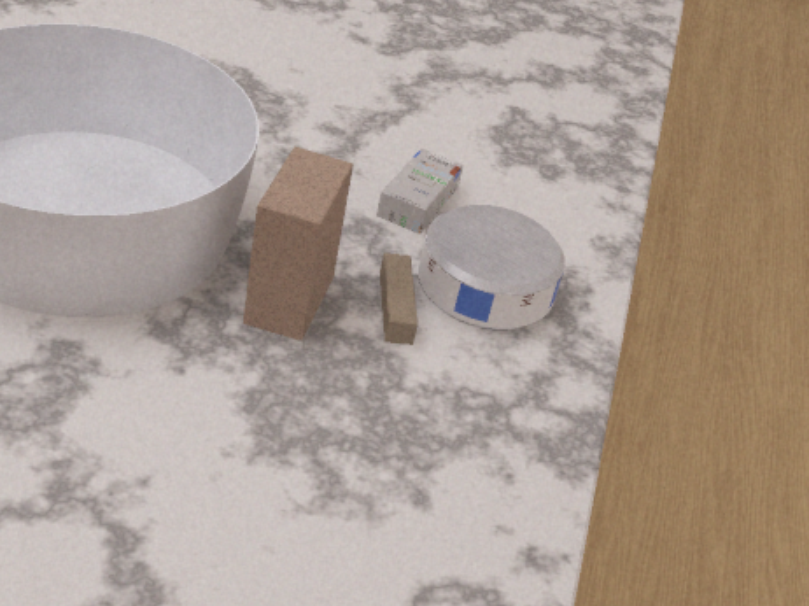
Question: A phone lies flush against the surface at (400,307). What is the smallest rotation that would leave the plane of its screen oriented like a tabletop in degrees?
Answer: 0

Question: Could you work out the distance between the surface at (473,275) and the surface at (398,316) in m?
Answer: 0.05

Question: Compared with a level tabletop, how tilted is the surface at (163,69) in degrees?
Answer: 85

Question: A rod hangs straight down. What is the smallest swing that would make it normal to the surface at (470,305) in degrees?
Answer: 90

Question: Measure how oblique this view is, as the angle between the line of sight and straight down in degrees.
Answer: 51

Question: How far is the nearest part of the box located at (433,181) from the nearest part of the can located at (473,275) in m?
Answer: 0.02

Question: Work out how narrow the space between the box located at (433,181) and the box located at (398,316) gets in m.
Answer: 0.05

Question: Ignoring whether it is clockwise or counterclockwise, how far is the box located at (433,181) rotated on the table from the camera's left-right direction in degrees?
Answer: 66

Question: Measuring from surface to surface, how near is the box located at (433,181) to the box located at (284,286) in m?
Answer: 0.07

